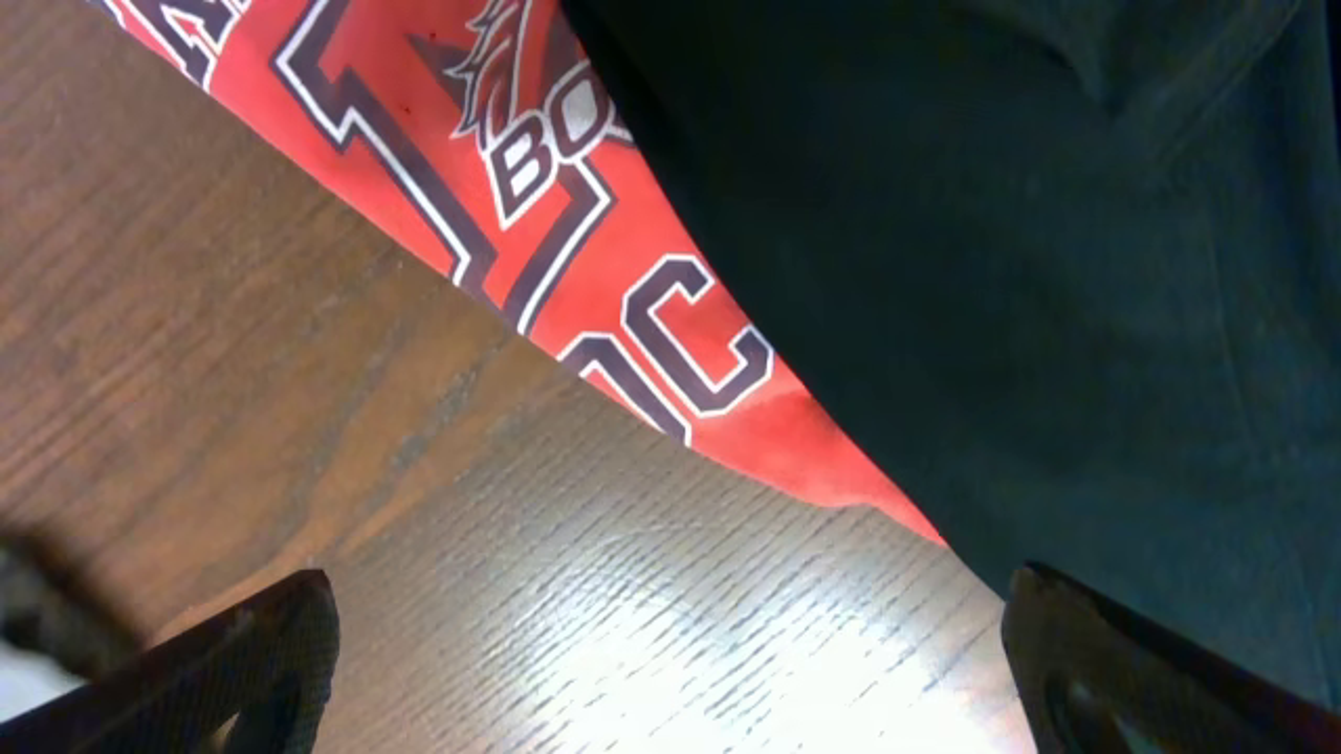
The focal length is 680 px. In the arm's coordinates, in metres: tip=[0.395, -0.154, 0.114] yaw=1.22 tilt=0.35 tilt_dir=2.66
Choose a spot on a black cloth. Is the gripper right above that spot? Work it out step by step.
Black cloth: pixel (1002, 189)
Spot straight below the gripper: (648, 451)
Gap right in the image ≈ 0.104 m
Gap up in the image ≈ 0.081 m
Image right, in the arm's axes = (cos(yaw), sin(yaw)) = (cos(1.22), sin(1.22)) = (0.344, 0.939)
Image up, in the arm's axes = (-sin(yaw), cos(yaw)) = (-0.939, 0.344)
Move = gap right · image right + gap up · image up = 0.104 · (0.344, 0.939) + 0.081 · (-0.939, 0.344) = (-0.040, 0.126) m
Target = tip + move = (0.395, -0.154) + (-0.040, 0.126) = (0.355, -0.028) m
Distance to move = √((-0.040)² + 0.126²) = 0.132 m
Lined up (within 0.02 m)? 0.132 ≥ 0.02, so no
